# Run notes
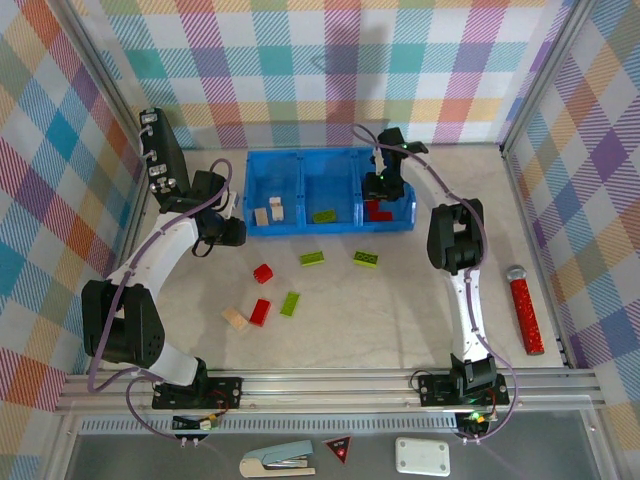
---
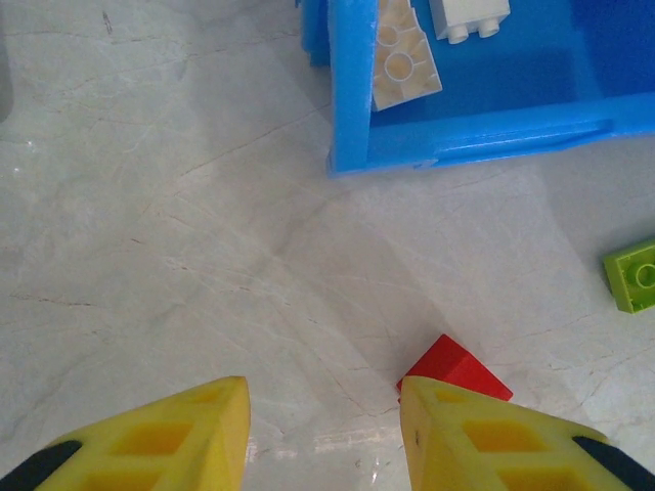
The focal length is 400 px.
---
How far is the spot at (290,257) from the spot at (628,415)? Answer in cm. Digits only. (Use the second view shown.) 21.2
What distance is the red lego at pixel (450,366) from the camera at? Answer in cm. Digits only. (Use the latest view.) 18.9
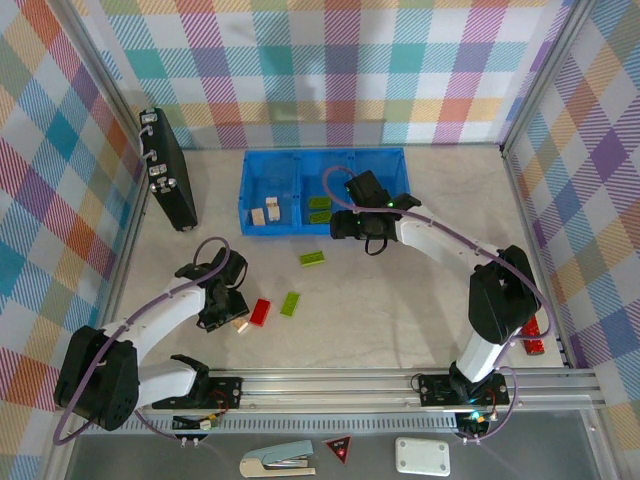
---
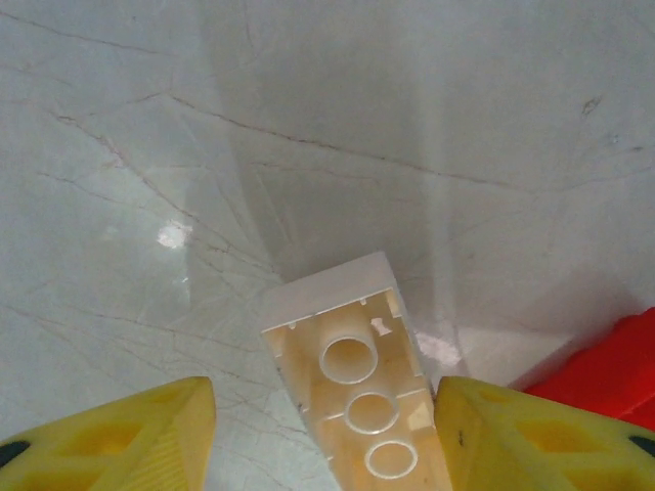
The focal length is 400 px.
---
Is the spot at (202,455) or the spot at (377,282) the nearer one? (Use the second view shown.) spot at (202,455)
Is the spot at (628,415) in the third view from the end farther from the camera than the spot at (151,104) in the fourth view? Yes
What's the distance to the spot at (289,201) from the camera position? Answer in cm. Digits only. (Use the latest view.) 10.0
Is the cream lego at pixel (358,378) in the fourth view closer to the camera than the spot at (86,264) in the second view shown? Yes
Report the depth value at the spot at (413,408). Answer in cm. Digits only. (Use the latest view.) 9.6
